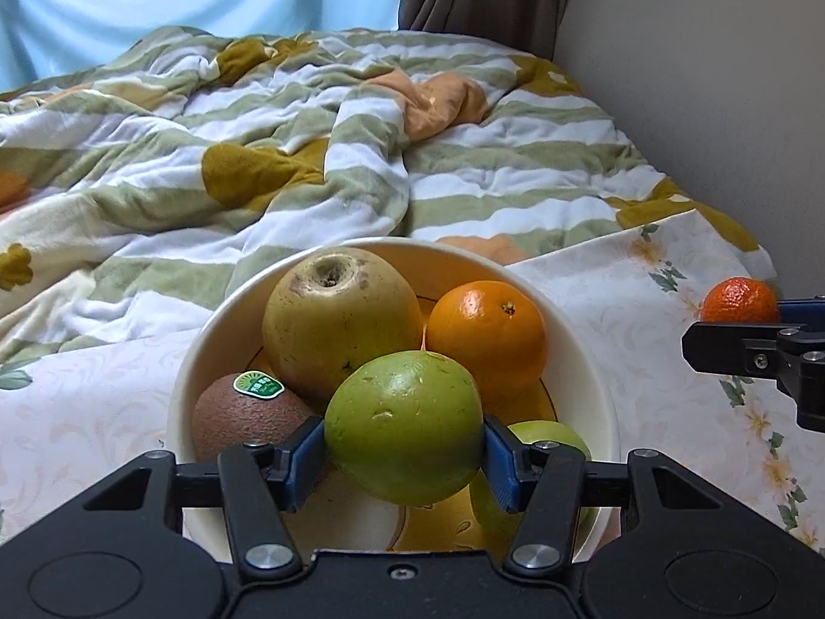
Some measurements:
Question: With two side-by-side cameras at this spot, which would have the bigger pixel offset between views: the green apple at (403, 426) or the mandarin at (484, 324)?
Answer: the green apple

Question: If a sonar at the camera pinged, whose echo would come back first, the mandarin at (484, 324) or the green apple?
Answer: the green apple

